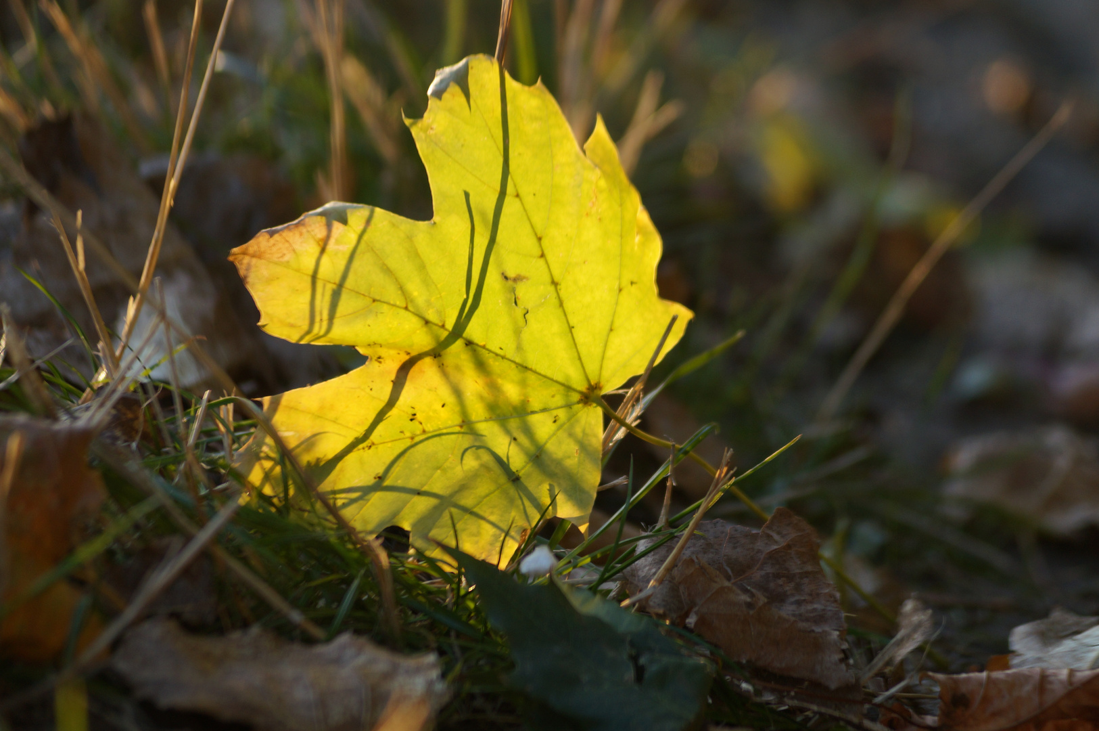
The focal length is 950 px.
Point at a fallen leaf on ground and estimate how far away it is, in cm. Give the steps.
Position in the image: (469, 324)
Endpoints: (376, 531), (556, 105)
Apparent size = √((556 − 376)² + (531 − 105)²) = 462 px
Actual size ≈ 9.8 cm
Distance from the camera = focal length × actual size ÷ apparent size = 950 × 9.8 ÷ 462 = 20.2 cm
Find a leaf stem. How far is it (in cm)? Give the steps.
Position in the image: (647, 435)
Endpoints: (592, 401), (717, 473)
Apparent size = √((717 − 592)² + (473 − 401)²) = 144 px
Actual size ≈ 3.1 cm
Distance from the camera = focal length × actual size ÷ apparent size = 950 × 3.1 ÷ 144 = 20.5 cm
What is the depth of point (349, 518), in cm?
19.5
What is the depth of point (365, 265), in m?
0.19
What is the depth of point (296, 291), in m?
0.19
